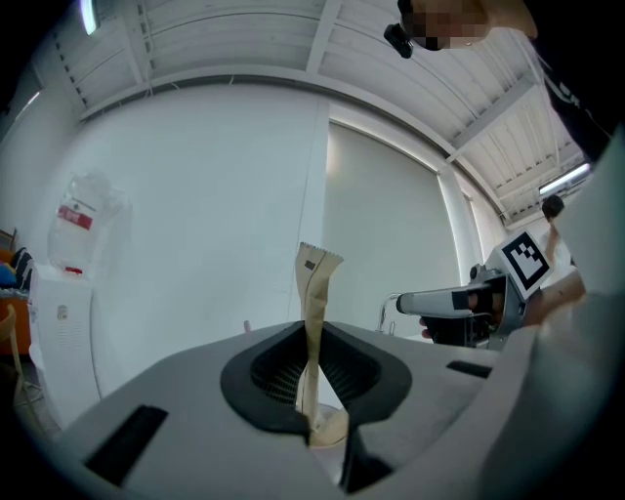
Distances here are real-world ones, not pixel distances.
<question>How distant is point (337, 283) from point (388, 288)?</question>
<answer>36 centimeters</answer>
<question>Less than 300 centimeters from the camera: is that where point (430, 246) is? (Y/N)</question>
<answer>Y</answer>
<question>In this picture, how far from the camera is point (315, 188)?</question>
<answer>70 centimeters</answer>
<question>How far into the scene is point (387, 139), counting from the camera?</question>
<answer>129 centimeters</answer>
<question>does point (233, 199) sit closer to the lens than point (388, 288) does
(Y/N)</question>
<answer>Y</answer>
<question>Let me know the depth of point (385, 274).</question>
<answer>87 centimeters</answer>
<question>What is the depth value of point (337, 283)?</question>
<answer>77 centimeters</answer>
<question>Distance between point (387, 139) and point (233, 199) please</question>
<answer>168 centimeters</answer>
